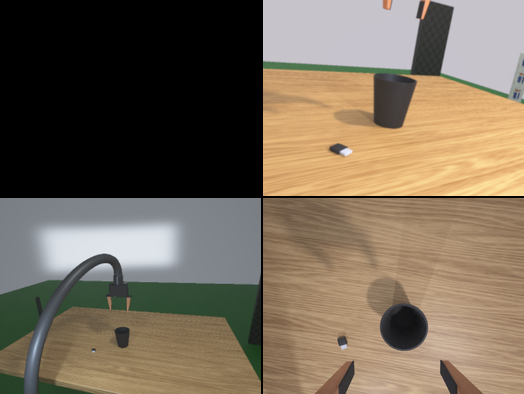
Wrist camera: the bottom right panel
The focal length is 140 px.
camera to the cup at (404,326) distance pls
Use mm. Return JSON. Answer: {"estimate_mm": 332}
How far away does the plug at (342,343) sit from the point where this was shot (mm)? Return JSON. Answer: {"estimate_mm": 340}
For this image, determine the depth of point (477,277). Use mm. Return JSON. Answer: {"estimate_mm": 320}
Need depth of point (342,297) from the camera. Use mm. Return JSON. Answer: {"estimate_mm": 341}
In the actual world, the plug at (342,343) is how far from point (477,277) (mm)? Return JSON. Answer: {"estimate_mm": 357}
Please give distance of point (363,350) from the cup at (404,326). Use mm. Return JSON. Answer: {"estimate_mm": 117}
